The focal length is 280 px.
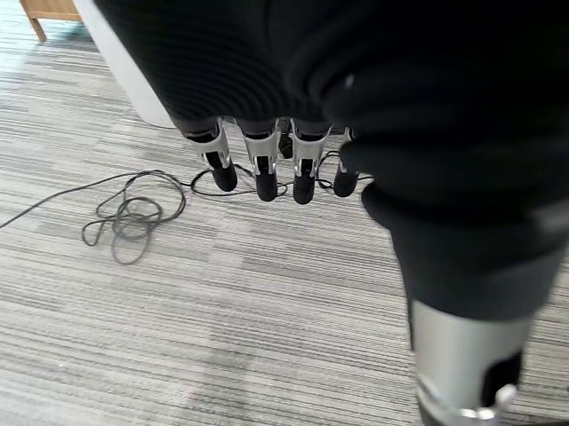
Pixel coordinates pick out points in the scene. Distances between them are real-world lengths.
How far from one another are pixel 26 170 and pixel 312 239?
84.6 centimetres

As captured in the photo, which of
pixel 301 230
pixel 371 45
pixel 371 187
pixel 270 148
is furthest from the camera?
pixel 301 230

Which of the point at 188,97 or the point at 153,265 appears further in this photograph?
the point at 153,265

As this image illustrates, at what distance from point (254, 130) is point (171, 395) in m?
0.555

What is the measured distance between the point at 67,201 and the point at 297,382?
0.743 meters

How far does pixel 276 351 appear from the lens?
54.4cm

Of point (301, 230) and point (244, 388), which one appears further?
point (301, 230)

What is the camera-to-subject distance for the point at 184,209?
2.383 ft

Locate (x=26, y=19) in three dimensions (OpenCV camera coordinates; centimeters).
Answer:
(-114.2, -89.9, 116.4)

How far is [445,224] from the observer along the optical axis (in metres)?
0.052

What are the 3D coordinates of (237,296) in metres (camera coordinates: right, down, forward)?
(-0.116, 0.148, 0.601)

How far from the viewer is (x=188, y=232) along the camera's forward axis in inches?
27.14

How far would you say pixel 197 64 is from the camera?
6.1cm

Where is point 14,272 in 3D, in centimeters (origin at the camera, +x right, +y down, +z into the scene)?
(-62.7, 10.1, 62.6)

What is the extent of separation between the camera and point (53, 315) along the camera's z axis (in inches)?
22.54

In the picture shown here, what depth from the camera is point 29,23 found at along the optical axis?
1.163 m

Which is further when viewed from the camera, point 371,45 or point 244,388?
point 244,388

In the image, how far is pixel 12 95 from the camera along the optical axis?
3.082 ft

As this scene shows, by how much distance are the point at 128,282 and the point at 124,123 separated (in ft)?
1.862

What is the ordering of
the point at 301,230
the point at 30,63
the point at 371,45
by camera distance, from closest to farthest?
the point at 371,45 < the point at 301,230 < the point at 30,63

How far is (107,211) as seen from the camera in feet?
2.394

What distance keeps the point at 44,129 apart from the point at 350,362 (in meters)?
1.111

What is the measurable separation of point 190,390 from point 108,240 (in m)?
0.414
